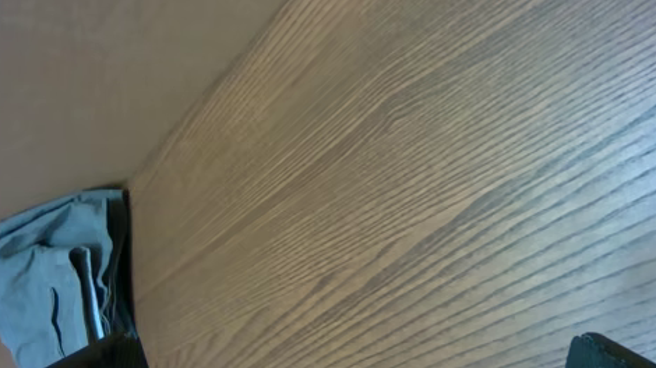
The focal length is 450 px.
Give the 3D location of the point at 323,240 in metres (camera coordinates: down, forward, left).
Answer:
(0.049, 0.396, 0.004)

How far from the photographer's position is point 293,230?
0.422m

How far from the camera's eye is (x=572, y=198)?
0.259m

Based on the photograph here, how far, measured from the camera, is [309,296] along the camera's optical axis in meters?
0.405

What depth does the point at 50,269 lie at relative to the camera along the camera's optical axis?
25.02 inches

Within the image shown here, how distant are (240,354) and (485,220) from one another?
0.983 feet

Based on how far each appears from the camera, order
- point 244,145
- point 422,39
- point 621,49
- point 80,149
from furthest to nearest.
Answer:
point 80,149 > point 244,145 > point 422,39 > point 621,49

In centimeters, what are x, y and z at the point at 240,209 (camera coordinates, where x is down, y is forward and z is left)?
(2.7, 47.9, 9.0)

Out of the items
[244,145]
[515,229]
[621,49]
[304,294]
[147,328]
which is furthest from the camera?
[147,328]

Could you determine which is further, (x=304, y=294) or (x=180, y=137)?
(x=180, y=137)

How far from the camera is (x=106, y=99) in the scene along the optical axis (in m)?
0.484

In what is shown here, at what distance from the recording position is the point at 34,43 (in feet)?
1.281

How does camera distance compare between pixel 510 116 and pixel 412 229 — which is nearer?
pixel 510 116

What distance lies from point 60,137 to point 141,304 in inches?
9.55

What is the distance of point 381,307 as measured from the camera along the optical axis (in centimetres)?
35.0

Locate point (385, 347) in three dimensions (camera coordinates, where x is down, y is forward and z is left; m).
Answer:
(0.126, 0.345, -0.045)

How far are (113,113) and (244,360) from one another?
0.301m

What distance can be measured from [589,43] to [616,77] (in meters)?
0.026

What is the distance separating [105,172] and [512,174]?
0.527 meters

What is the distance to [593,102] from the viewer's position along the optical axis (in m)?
0.254

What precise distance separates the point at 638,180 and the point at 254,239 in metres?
0.335

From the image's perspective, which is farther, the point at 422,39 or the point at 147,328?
the point at 147,328

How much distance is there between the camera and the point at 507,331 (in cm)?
28.1
